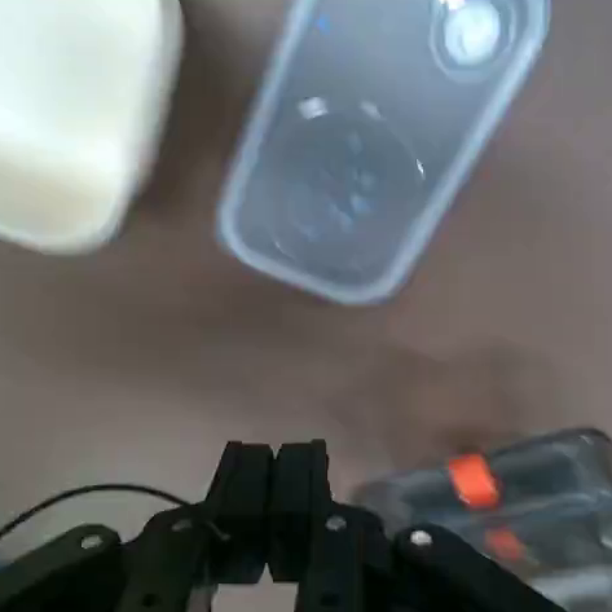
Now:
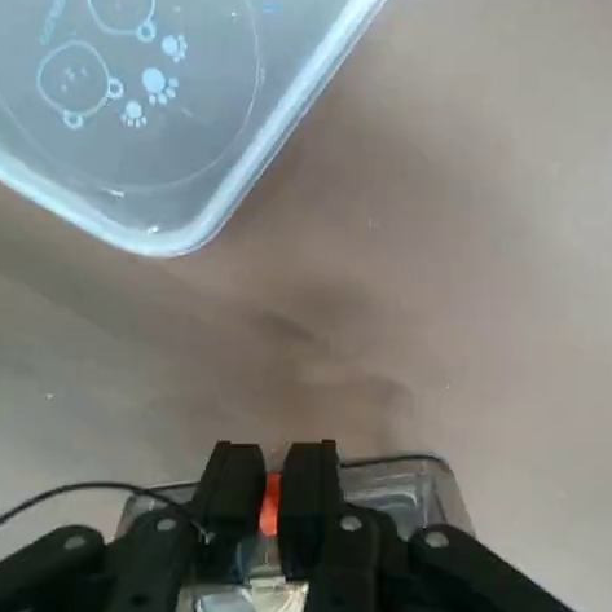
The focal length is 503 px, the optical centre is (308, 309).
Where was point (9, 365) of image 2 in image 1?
[271, 388]
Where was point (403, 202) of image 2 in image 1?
[522, 237]
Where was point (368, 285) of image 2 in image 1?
[506, 294]
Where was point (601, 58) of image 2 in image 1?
out of view
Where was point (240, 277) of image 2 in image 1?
[418, 305]
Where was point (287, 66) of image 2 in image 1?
[437, 175]
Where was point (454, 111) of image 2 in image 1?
[548, 175]
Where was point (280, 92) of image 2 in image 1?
[433, 190]
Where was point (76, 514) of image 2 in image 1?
hidden
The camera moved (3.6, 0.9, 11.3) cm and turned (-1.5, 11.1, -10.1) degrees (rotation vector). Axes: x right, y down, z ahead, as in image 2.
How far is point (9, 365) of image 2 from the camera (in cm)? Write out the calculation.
In image 1: (271, 388)
Lens distortion: small
Without the rotation = (271, 388) rotated by (1.5, -11.1, 10.1) degrees = (158, 360)
Parallax in x = 158 − 9 = 149 px
Pixels from centre = 158 − 308 = -150 px
Depth = (focal length × move right − pixels from centre × move ahead) / parallax = (503 × 3.6 − (-150) × 11.3) / 149 = (1810.8 − (-1695)) / 149 = 3505.8 / 149 = 23.5 cm
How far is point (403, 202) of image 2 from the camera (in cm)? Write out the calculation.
In image 1: (522, 237)
Lens distortion: small
Without the rotation = (522, 237) rotated by (1.5, -11.1, 10.1) degrees = (425, 257)
Parallax in y = 257 − 202 = 55 px
Pixels from centre = 257 − 309 = -52 px
Depth = (focal length × move down − pixels from centre × move ahead) / parallax = (503 × 0.9 − (-52) × 11.3) / 55 = (452.7 − (-587.6)) / 55 = 1040.3 / 55 = 18.9 cm
